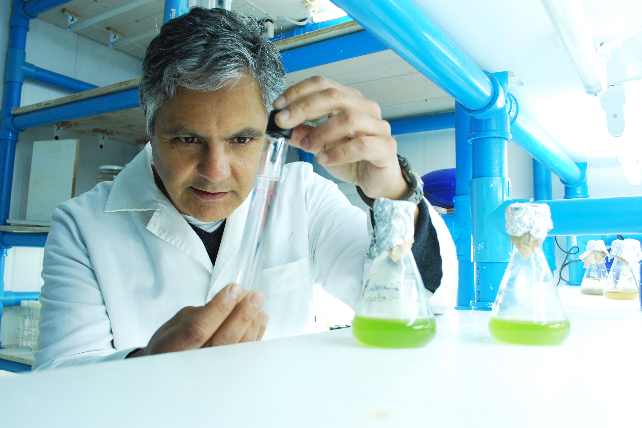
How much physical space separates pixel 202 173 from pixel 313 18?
6.91 ft

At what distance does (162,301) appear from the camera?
93 centimetres

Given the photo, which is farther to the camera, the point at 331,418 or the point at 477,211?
the point at 477,211

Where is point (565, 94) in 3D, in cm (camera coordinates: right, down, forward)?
(57, -28, 102)

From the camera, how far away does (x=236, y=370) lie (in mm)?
331

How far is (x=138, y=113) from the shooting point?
2.16m

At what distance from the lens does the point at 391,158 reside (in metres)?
0.63

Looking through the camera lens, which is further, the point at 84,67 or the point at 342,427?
the point at 84,67

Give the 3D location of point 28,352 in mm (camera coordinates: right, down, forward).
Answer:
(-1652, 783, 2448)

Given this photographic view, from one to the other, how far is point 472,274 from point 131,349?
1.36 m

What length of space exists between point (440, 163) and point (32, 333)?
106 inches

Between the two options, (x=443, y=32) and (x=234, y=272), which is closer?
(x=234, y=272)

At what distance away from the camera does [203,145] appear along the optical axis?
2.71 ft

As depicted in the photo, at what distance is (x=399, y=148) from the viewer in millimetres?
2906

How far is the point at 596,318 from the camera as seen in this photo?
0.68 meters

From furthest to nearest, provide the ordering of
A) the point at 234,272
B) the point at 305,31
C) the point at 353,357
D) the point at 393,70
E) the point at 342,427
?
the point at 305,31 > the point at 393,70 > the point at 234,272 > the point at 353,357 > the point at 342,427

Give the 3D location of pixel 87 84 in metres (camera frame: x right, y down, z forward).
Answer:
(-1.63, -0.90, 3.04)

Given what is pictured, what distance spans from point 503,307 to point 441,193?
4.93 ft

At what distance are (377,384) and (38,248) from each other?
323 centimetres

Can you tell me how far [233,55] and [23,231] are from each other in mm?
2165

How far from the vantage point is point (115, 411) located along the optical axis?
0.77 feet

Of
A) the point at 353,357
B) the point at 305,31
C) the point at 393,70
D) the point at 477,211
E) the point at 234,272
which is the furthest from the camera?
the point at 305,31

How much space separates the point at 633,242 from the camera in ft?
3.16
